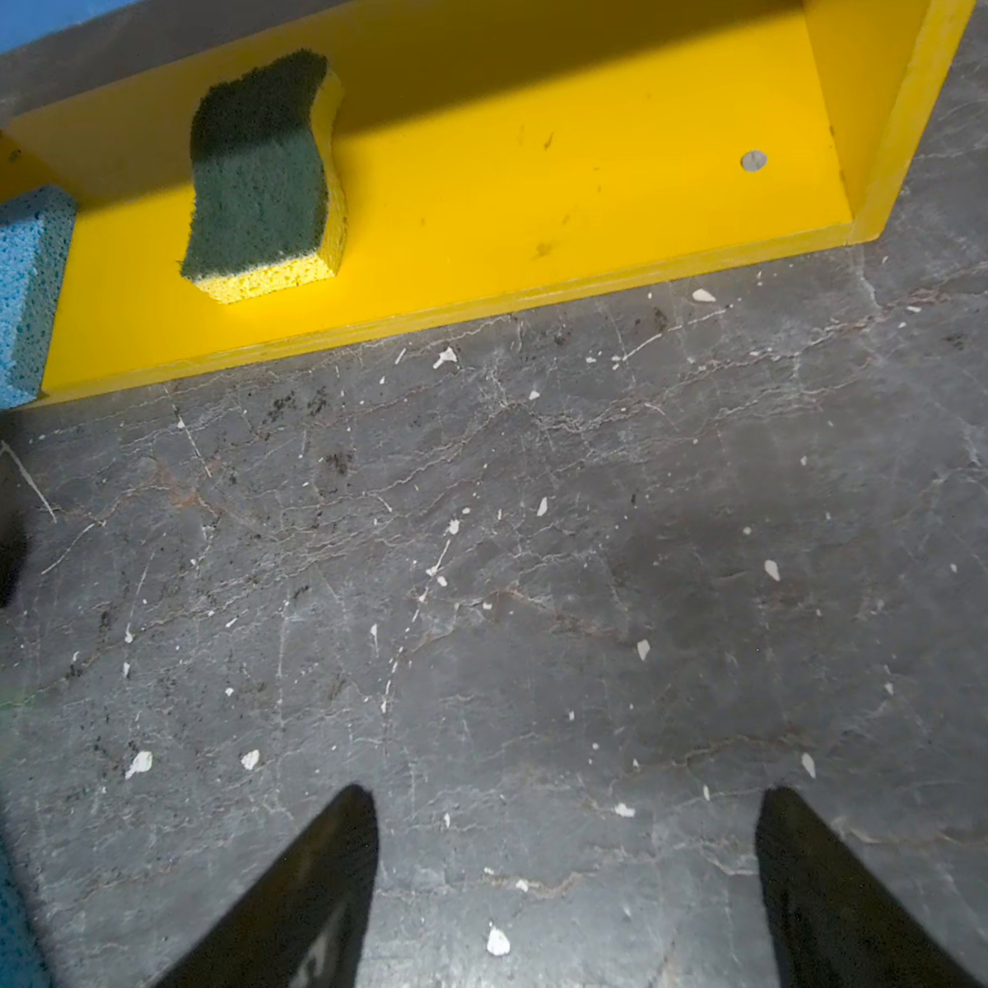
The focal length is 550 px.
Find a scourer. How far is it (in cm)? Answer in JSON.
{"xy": [265, 244], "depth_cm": 24.2}
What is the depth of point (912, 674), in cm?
17.1
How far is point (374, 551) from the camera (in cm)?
22.6
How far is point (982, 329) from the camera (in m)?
0.194
